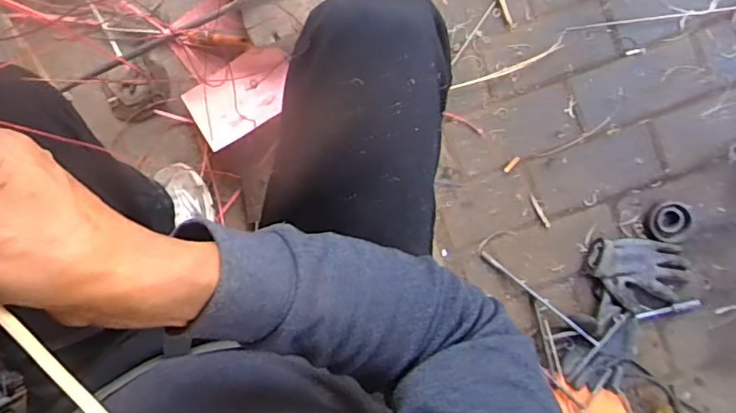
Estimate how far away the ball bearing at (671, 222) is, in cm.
104.3
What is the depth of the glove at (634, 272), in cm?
105.9
